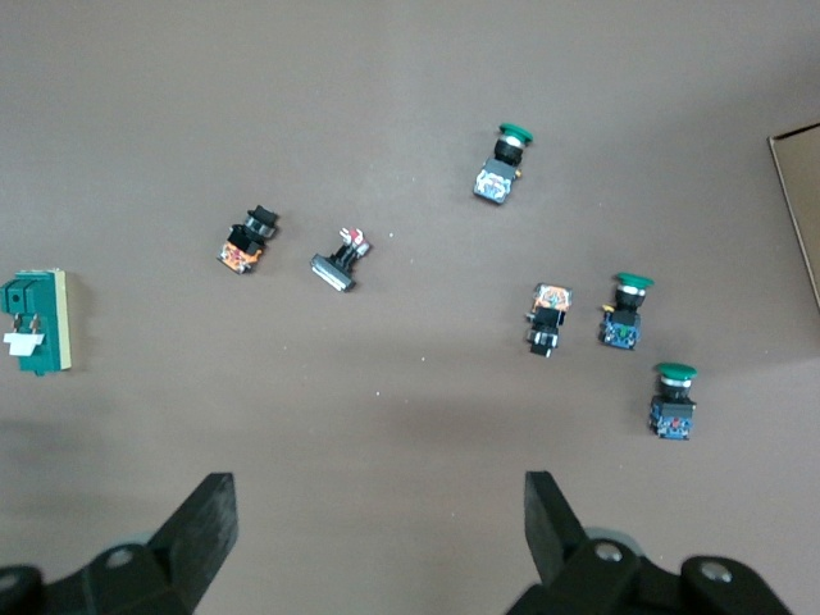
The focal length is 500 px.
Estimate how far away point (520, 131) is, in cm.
50.9
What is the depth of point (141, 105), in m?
0.570
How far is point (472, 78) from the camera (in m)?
0.533
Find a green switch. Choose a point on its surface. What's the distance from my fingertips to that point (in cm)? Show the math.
Where the fingertips would meet: pixel (380, 489), depth ≈ 16.4 cm
Green switch: pixel (35, 304), depth ≈ 56.1 cm
Forward = object depth - fingertip depth = 56.1 - 16.4 = 39.7 cm
Right of the fingertips ≈ -42.1 cm
Down from the fingertips ≈ -6.6 cm
Distance = sqrt(forward^2 + right^2 + down^2) = sqrt(39.7^2 + (-42.1)^2 + (-6.6)^2) = 58.2 cm
